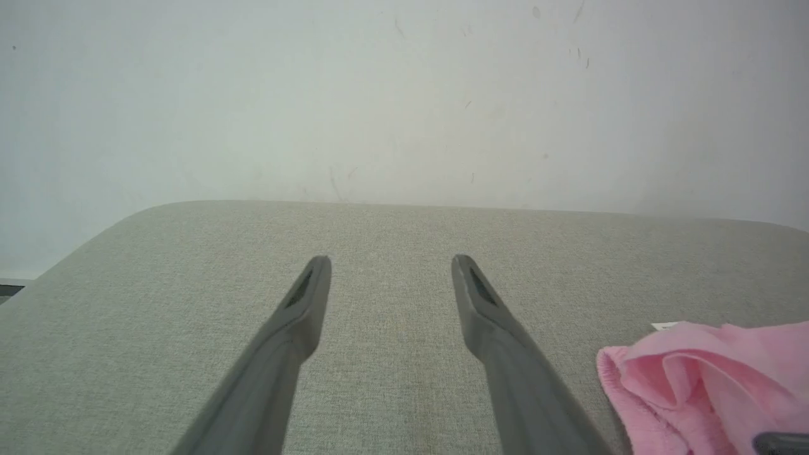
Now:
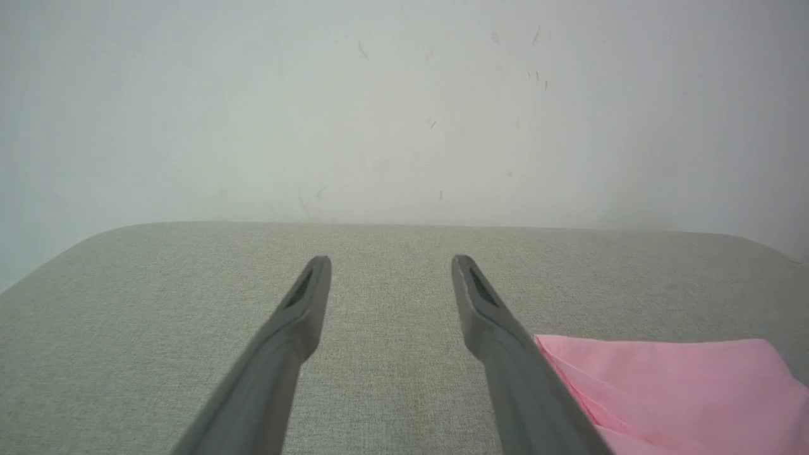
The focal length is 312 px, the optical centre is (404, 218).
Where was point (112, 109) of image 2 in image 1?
[153, 89]
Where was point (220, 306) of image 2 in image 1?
[266, 277]
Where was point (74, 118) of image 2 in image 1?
[116, 99]
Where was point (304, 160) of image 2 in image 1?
[336, 141]
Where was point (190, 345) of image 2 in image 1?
[241, 313]
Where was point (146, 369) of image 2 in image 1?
[202, 334]
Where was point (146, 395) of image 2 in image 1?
[203, 358]
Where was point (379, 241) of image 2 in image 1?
[415, 221]
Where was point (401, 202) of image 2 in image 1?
[432, 184]
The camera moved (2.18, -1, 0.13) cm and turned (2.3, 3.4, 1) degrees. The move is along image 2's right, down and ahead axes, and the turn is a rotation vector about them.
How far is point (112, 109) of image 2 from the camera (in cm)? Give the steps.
Same point in image 1: (153, 89)
Lens distortion: too large to triangulate
Depth by eye ≈ 49.8 cm
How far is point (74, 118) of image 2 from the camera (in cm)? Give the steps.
Same point in image 1: (116, 99)
Lens distortion: too large to triangulate
Depth by eye ≈ 50.0 cm
